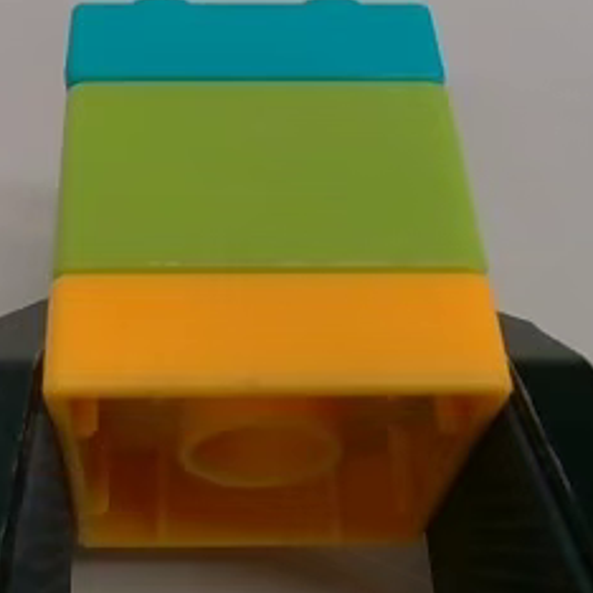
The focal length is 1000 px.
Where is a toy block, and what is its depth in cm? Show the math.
Location: (160, 39)
Edges: (69, 40), (434, 38)
Size in pixels = √((434 - 69)² + (40 - 38)²) = 365 px
Actual size ≈ 3.4 cm
Depth = focal length · actual size / size in pixels = 1000 · 3.4 / 365 = 9.3 cm
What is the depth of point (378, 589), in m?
0.091
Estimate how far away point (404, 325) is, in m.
0.072
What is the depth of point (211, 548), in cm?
9.2
